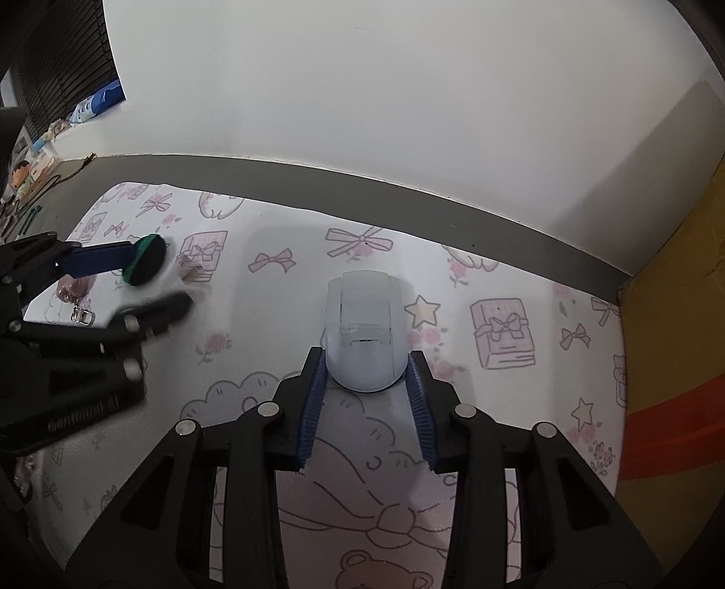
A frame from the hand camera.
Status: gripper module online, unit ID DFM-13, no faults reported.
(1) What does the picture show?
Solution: Black gripper jaws are at a smooth pale object on a white mat printed with pink bows, stars and books, with another black robotic gripper at the left and a white wall behind.
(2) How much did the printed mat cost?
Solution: I can't tell its price from the photo.
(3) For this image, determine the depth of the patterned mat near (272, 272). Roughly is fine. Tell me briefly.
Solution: Approximately 0.16 m.
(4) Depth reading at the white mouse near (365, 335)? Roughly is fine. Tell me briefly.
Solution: I'd estimate 0.12 m.
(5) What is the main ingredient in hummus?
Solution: Chickpeas
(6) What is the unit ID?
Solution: DFM-13
